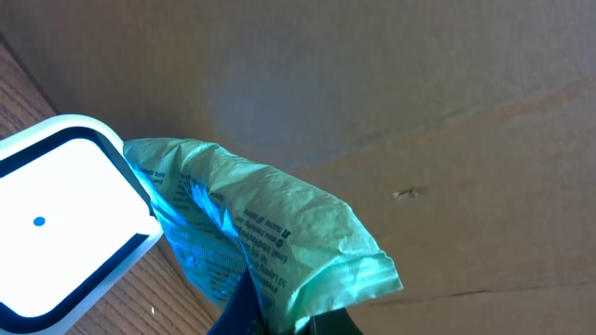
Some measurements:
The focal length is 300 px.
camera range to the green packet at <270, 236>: 8 centimetres
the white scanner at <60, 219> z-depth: 14 centimetres
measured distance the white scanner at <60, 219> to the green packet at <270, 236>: 13 centimetres
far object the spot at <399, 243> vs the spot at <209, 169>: the spot at <399, 243>
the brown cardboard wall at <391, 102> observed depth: 17 centimetres
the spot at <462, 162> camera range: 17 centimetres
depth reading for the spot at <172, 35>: 19 centimetres
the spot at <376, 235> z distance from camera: 21 centimetres
